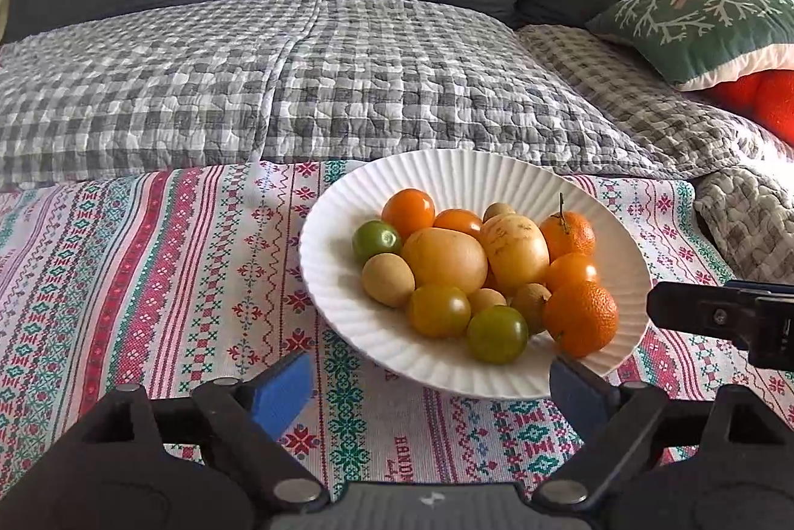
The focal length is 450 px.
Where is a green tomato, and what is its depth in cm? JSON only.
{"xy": [497, 334], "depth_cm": 21.1}
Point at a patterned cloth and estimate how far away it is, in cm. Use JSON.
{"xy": [167, 281], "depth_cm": 25.6}
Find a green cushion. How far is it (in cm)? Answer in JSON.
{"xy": [706, 33], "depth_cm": 42.9}
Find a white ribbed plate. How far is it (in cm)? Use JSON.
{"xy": [457, 178], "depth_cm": 33.0}
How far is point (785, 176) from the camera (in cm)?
35.2
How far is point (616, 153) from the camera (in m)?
0.39
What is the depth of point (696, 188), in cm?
38.5
